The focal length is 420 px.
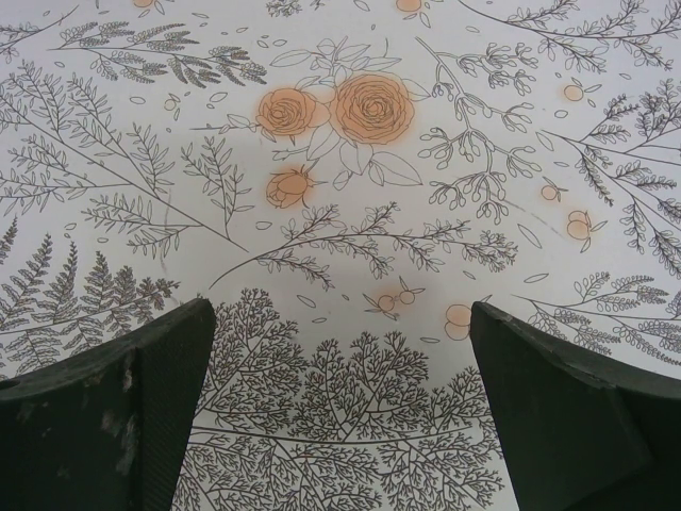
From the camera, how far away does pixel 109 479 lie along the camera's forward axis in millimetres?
86

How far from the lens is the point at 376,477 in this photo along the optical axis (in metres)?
0.157

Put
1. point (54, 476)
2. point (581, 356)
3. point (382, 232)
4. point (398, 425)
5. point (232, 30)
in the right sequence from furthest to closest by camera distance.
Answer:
point (232, 30), point (382, 232), point (398, 425), point (581, 356), point (54, 476)

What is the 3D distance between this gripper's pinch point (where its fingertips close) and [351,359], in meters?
0.031

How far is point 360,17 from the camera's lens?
21.3 centimetres

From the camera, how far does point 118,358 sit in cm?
9.3

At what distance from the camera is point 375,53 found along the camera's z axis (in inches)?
8.14

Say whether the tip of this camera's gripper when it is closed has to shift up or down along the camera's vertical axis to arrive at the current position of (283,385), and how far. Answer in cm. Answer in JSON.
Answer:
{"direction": "down", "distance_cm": 3.3}

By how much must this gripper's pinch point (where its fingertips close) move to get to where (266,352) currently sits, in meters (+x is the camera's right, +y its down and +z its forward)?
(-0.030, 0.021, 0.021)

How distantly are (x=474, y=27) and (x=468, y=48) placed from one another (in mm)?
14

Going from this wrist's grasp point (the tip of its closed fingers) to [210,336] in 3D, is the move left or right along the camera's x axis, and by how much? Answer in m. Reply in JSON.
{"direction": "left", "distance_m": 0.046}

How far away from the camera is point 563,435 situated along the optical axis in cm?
8.5

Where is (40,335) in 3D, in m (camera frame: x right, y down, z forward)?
(-0.125, 0.034, 0.174)

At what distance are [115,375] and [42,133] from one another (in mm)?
169

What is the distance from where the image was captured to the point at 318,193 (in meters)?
0.188

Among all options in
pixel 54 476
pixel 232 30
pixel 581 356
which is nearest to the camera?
pixel 54 476

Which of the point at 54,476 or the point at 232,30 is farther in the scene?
the point at 232,30

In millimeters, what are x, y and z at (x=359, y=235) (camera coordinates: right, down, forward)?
(10, -9, 182)

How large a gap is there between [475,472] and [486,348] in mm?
59

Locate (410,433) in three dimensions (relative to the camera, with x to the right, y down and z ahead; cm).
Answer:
(2.9, 6.9, 16.1)

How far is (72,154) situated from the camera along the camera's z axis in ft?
0.643

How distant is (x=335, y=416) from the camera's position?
0.163m

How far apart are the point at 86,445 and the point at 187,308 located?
6.3cm

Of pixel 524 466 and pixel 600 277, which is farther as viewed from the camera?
pixel 600 277

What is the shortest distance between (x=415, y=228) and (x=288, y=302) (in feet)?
0.209

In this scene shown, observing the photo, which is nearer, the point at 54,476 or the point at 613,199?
the point at 54,476

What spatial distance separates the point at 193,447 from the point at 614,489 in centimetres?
14.3
